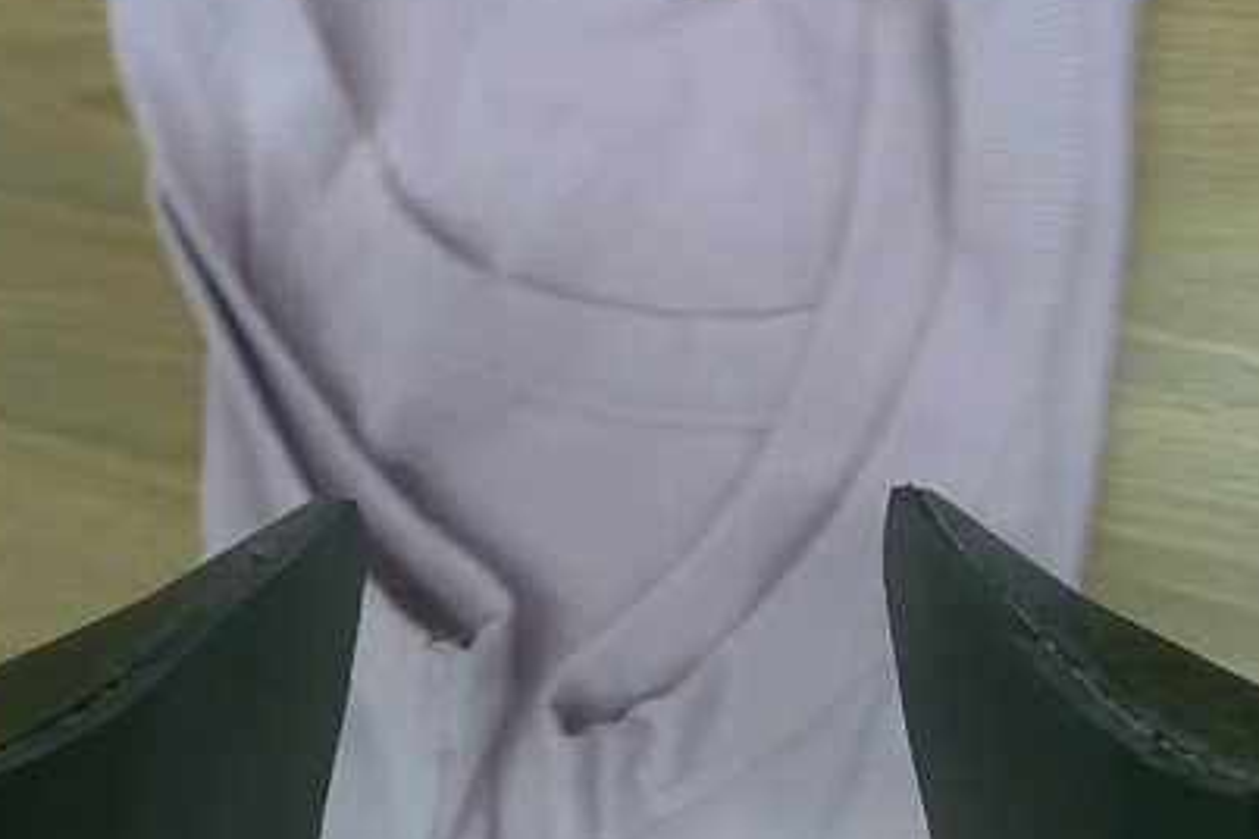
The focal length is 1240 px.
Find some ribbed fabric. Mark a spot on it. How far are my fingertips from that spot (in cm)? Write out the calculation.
Where the fingertips would meet: pixel (620, 523), depth ≈ 14.9 cm
Ribbed fabric: pixel (599, 267), depth ≈ 27.3 cm
Forward = object depth − fingertip depth = 27.3 − 14.9 = 12.4 cm
Right of the fingertips ≈ -0.9 cm
Down from the fingertips ≈ -4.0 cm
Distance = √(forward² + right² + down²) = √(12.4² + (-0.9)² + (-4.0)²) = 13.1 cm
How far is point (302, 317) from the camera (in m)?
0.286
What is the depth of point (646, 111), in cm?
26.9
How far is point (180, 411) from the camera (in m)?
0.301
